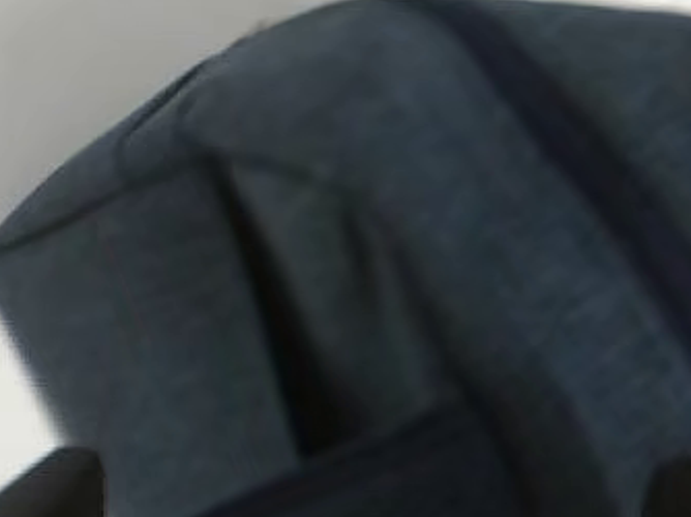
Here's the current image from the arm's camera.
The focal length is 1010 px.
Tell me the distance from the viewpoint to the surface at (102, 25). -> 0.311 metres
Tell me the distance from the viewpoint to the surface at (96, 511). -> 0.116 metres
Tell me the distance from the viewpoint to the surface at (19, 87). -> 0.302 metres
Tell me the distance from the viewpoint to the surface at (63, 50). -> 0.307 metres
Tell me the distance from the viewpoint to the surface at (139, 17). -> 0.315 metres
